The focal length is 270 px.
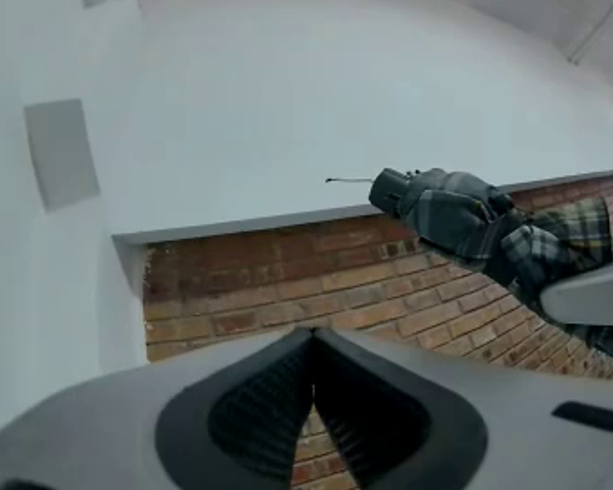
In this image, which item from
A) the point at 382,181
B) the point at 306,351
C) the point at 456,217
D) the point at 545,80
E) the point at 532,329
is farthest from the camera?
the point at 545,80

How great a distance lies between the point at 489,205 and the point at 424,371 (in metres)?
0.163

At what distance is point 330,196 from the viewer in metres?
0.694

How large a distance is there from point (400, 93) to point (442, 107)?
18.6cm

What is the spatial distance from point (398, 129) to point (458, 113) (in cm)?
35.8

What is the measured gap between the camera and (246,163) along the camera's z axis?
67.5 cm

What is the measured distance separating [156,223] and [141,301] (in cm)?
23.4

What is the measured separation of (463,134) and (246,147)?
80.3 cm

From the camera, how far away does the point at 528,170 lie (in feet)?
3.016

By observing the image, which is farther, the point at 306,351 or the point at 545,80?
the point at 545,80

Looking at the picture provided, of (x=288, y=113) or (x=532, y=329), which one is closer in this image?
(x=288, y=113)

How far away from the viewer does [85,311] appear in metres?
0.457

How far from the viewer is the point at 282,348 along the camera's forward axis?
0.097 meters

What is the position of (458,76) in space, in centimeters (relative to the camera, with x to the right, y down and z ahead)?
(73.7, -78.2, 104.2)

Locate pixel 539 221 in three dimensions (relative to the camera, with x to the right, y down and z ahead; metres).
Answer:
(0.168, -0.011, 0.162)

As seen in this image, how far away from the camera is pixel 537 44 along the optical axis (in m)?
1.718

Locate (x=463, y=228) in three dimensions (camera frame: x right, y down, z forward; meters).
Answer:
(0.121, -0.010, 0.194)

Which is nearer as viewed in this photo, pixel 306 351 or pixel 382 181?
pixel 306 351

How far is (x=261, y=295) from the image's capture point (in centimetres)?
73.8

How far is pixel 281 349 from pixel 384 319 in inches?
29.17

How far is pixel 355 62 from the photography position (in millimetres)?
908

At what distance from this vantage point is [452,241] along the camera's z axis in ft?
0.665

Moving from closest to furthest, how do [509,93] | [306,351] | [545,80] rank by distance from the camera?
[306,351]
[509,93]
[545,80]
